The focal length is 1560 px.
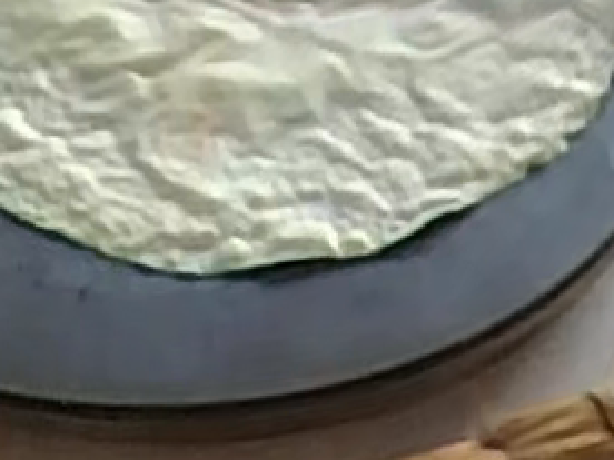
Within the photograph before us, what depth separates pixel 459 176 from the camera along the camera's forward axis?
0.781 m

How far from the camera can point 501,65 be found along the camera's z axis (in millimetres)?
842

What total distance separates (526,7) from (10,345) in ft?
1.109

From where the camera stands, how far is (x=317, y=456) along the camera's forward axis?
0.728 meters

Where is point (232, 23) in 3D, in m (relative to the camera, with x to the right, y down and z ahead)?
(-0.043, -0.117, 0.890)

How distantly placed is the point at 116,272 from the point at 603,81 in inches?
10.84

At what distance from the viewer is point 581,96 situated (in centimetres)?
82.2

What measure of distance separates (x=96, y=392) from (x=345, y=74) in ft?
0.774

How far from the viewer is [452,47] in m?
0.851

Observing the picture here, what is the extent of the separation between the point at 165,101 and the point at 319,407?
217 mm

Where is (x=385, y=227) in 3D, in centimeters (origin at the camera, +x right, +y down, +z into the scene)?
(3.8, -0.1, 76.8)

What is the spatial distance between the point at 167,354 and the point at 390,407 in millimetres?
110

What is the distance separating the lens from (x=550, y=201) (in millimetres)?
780

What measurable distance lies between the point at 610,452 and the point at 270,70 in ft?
0.961

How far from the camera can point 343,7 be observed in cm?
86.9

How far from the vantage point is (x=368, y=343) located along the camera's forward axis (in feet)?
2.310

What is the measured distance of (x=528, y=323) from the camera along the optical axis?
741 mm

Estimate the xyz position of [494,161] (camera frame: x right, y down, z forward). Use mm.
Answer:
(94, -34, 788)
